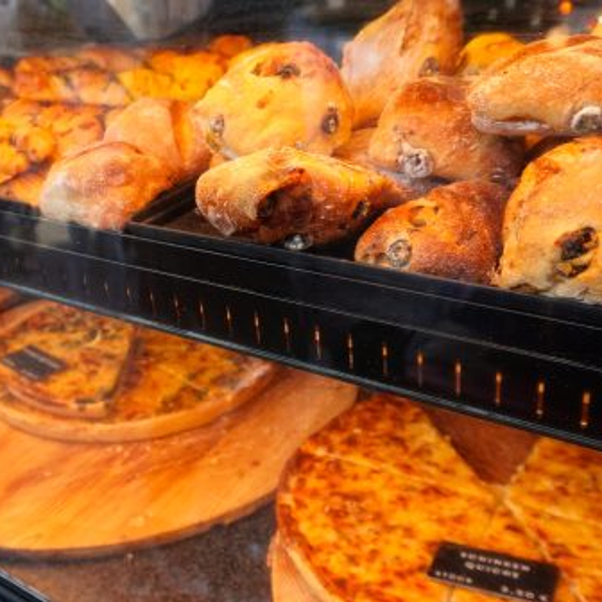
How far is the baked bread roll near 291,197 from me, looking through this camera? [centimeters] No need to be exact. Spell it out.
seventy-four centimetres
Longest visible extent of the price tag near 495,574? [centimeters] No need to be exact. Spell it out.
nine centimetres
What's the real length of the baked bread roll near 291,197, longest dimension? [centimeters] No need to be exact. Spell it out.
eleven centimetres
